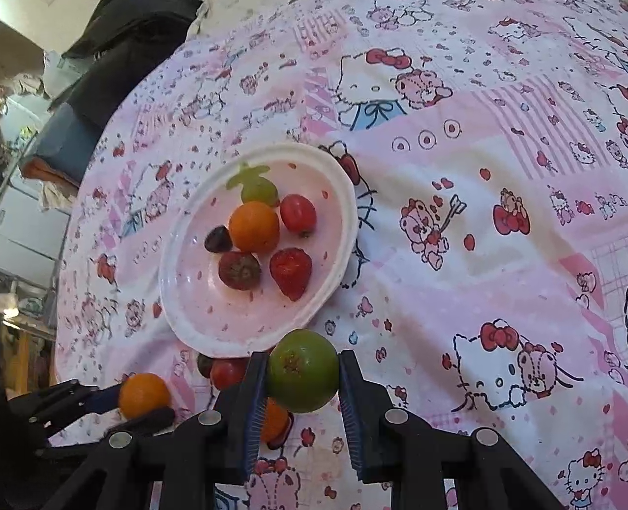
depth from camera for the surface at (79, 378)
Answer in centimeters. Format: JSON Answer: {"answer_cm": 26.6}
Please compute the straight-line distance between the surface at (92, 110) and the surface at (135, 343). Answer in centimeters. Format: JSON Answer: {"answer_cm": 57.8}
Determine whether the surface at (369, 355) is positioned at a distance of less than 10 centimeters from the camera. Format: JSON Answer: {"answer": false}
